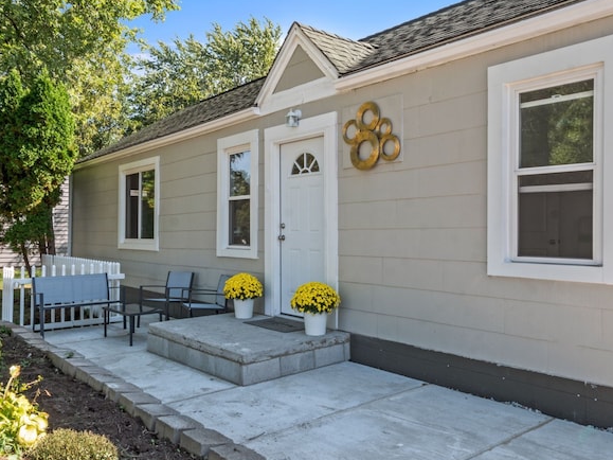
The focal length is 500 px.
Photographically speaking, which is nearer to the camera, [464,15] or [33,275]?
[464,15]

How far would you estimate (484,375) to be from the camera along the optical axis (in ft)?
13.7

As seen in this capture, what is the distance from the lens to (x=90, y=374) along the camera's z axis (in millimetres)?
4529

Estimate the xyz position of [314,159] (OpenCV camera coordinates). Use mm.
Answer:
(100, -836, 5890)

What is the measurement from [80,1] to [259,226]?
643cm

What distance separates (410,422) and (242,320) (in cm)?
291

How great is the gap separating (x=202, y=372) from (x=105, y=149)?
754 centimetres

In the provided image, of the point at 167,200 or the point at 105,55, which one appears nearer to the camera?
the point at 167,200

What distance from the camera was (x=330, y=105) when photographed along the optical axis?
5553mm

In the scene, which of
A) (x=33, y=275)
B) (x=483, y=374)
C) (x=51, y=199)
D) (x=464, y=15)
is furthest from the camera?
(x=51, y=199)

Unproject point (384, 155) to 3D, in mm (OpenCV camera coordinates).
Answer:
(781, -745, 4959)

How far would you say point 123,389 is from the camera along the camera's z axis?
13.5 ft

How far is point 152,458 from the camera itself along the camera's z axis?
3.01m

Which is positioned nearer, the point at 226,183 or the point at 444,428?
the point at 444,428

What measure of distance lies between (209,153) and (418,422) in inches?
205

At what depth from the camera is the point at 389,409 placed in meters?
3.90

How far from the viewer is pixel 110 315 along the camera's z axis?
26.0 ft

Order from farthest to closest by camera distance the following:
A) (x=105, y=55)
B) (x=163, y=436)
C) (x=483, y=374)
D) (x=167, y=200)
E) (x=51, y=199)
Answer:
1. (x=105, y=55)
2. (x=51, y=199)
3. (x=167, y=200)
4. (x=483, y=374)
5. (x=163, y=436)

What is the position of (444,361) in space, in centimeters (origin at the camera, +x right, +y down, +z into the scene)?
(124, 118, 447)

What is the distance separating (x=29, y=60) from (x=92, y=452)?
9.08 meters

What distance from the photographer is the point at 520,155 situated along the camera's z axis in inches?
159

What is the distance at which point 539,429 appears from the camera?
3.52 metres

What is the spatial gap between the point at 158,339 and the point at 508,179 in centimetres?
402
